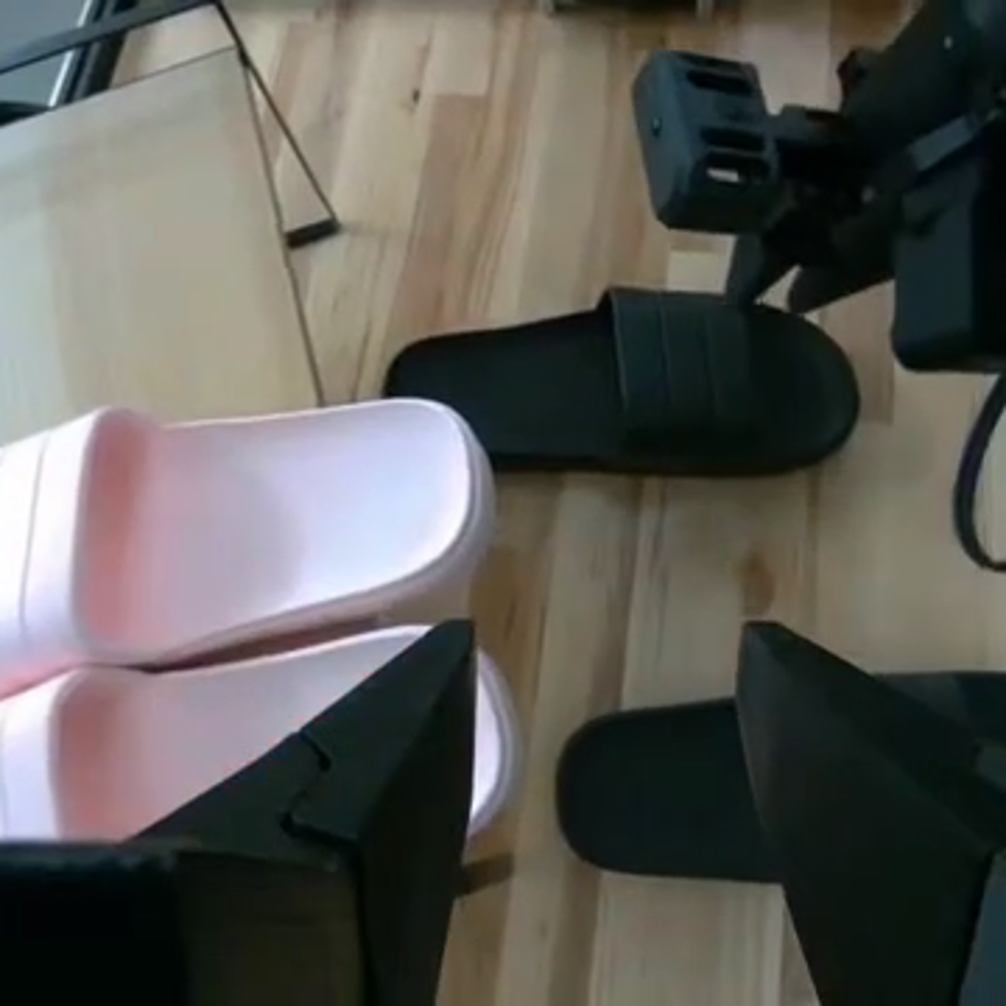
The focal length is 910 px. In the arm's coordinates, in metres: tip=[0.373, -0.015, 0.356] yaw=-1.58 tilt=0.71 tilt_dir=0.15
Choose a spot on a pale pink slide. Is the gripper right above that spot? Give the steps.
Pale pink slide: pixel (135, 543)
Spot straight below the gripper: (660, 796)
Offset right in the image ≈ -0.192 m
Offset up in the image ≈ 0.085 m
Image right, in the arm's axes = (cos(yaw), sin(yaw)) = (cos(-1.58), sin(-1.58)) = (-0.009, -1.000)
Image up, in the arm's axes = (-sin(yaw), cos(yaw)) = (1.000, -0.009)
Move = offset right · image right + offset up · image up = -0.192 · (-0.009, -1.000) + 0.085 · (1.000, -0.009) = (0.087, 0.191) m
Target = tip + move = (0.373, -0.015) + (0.087, 0.191) = (0.460, 0.176) m
Distance to move = √(0.087² + 0.191²) = 0.210 m
Lined up (within 0.02 m)? 0.210 ≥ 0.02, so no
